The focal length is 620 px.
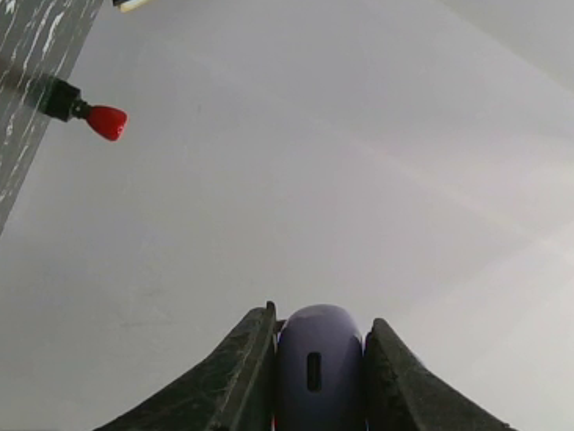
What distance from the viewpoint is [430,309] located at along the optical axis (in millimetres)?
917

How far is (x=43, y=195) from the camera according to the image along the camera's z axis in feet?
2.537

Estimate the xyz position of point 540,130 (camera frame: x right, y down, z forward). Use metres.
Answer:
(0.395, -0.132, 0.939)

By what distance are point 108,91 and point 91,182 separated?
0.115 meters

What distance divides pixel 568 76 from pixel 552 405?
0.533m

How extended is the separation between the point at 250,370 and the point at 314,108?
2.518 feet

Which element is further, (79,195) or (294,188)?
(294,188)

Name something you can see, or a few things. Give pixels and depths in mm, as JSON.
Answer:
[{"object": "case", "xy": [323, 406], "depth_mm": 84}]

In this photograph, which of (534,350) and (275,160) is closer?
(275,160)

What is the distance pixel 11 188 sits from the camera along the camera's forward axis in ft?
2.171

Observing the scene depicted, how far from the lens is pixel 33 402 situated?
0.800 metres

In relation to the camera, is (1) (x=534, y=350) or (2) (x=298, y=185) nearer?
(2) (x=298, y=185)

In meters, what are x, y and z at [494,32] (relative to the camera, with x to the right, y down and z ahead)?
(0.304, -0.268, 0.888)

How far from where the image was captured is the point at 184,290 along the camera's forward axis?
82.8 cm

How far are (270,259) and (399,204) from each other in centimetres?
20.4

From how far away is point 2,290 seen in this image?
2.539 ft

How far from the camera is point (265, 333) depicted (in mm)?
122

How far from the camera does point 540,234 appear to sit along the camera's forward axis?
95.3cm
